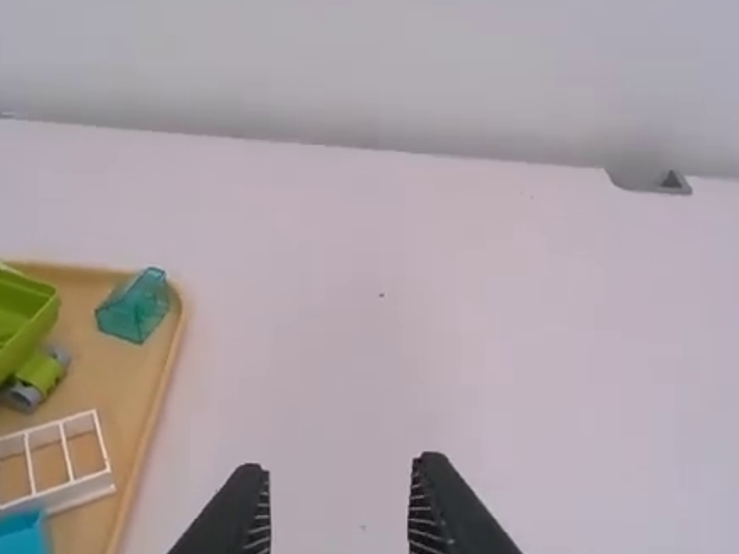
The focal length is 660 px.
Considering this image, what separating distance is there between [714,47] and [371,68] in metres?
0.275

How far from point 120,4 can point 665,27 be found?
43.4cm

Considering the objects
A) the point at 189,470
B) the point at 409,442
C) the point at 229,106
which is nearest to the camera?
the point at 189,470

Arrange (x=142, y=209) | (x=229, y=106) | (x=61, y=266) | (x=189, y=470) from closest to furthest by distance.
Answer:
(x=189, y=470)
(x=61, y=266)
(x=142, y=209)
(x=229, y=106)

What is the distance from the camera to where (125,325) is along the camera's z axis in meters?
0.371

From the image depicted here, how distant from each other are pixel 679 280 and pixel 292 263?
0.890 ft

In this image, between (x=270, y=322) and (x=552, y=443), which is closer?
(x=552, y=443)

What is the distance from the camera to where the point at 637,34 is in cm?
52.4

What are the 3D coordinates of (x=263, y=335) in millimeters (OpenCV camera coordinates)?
(-64, 35, 392)

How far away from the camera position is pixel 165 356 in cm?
36.9

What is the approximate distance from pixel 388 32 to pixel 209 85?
0.158 metres

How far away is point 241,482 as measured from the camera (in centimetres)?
8.3

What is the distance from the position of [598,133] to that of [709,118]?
0.092 meters

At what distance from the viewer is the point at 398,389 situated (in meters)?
0.373

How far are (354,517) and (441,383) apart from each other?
98mm

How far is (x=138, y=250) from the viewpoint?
0.437 metres

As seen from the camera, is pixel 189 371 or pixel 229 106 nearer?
pixel 189 371

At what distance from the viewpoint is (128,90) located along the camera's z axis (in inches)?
21.89

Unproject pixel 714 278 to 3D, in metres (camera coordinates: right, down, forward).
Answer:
(0.244, 0.001, 0.476)

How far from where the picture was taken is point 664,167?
1.971ft

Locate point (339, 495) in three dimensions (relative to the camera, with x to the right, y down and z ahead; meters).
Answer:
(-0.015, 0.106, 0.322)

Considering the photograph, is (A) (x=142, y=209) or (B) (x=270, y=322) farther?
(A) (x=142, y=209)

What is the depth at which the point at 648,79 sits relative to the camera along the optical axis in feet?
1.798
